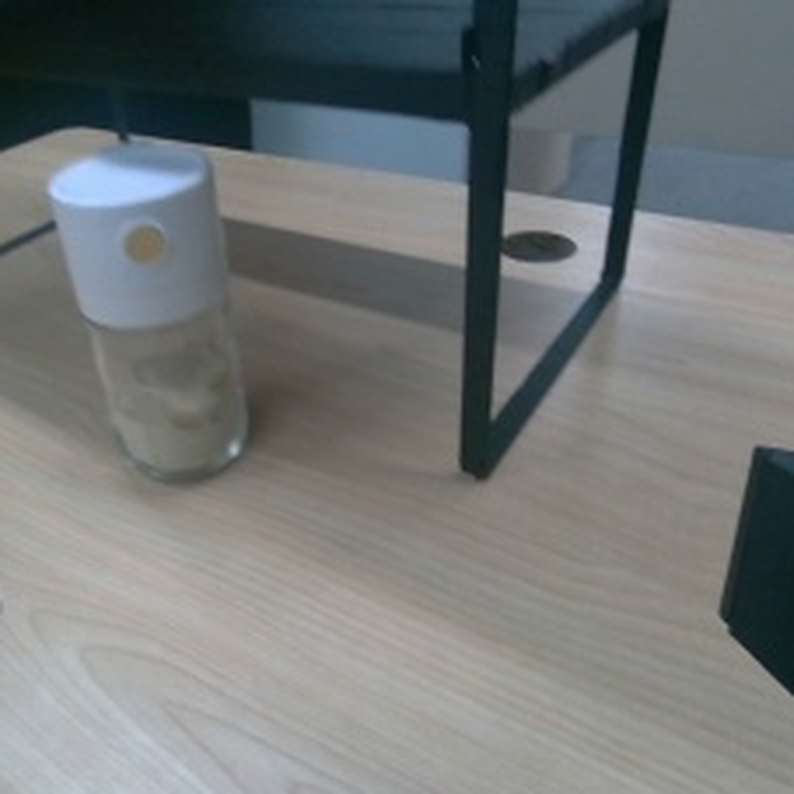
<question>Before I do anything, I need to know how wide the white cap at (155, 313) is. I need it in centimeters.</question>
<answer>Something like 6.8cm.</answer>
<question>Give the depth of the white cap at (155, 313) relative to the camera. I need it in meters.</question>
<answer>The depth is 0.342m.</answer>
